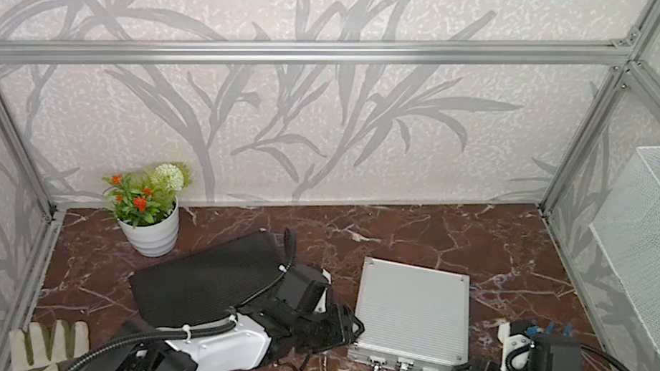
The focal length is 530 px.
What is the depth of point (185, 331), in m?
0.567
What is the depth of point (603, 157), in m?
1.087
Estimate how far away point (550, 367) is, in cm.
70.2
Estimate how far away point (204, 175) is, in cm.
121.6
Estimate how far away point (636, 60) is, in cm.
95.5
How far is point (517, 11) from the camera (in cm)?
92.8
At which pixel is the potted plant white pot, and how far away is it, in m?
(145, 202), 1.029 m
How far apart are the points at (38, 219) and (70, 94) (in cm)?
35.8
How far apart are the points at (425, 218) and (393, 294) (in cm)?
30.1
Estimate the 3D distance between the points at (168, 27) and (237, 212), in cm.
43.0
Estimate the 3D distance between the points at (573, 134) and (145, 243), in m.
0.936
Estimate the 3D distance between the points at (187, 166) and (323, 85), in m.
0.352
